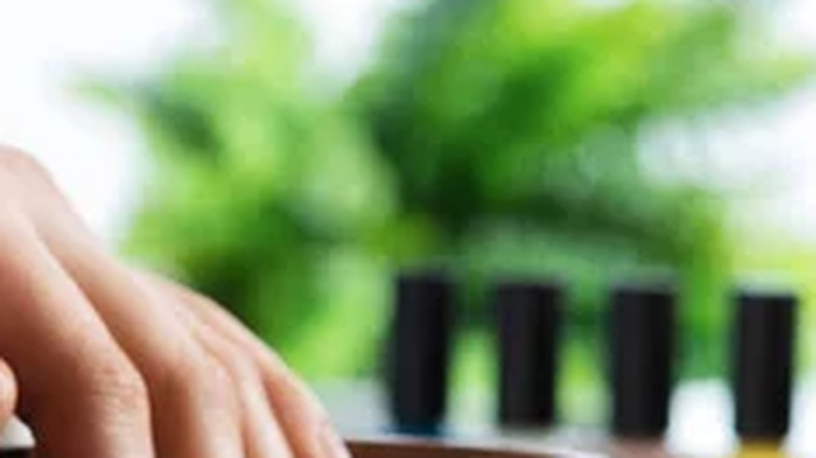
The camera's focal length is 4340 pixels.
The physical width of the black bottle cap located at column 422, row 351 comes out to 0.017 m.
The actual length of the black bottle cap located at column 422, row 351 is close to 0.042 m.
